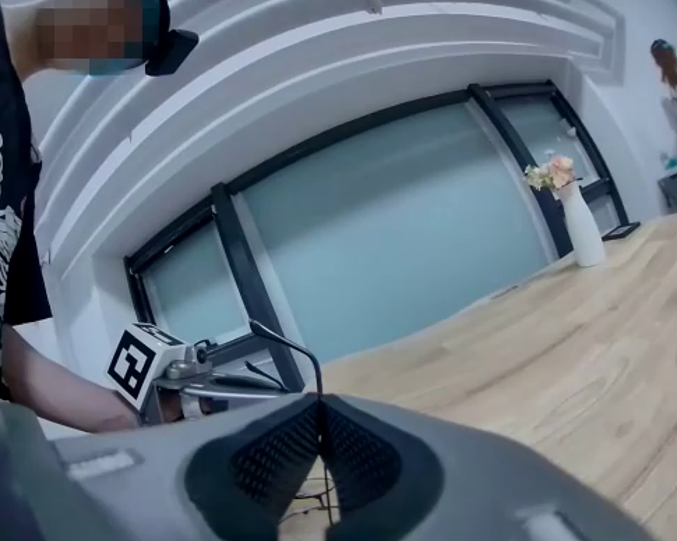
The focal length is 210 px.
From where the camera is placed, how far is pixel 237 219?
1.11 metres

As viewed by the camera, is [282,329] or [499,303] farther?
[282,329]

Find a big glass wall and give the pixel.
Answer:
[426,239]

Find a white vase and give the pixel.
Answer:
(578, 226)

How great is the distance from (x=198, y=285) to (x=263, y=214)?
59.9cm

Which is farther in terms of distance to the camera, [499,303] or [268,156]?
[268,156]

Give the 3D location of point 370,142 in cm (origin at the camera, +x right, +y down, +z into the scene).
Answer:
(19.3, -73.5, 114.2)

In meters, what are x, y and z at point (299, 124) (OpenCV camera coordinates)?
(-0.182, -0.747, 0.969)

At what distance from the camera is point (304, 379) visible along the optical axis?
3.363 ft

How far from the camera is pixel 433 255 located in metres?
1.06

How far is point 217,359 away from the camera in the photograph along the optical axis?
3.425ft

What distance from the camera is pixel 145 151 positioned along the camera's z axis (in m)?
0.78

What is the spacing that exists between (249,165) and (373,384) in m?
1.22

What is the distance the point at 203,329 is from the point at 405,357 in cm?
119.6

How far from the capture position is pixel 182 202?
103.9 centimetres

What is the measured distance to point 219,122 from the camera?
84.5 centimetres

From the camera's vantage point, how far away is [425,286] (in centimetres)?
105.0

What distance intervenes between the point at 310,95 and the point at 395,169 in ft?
1.87
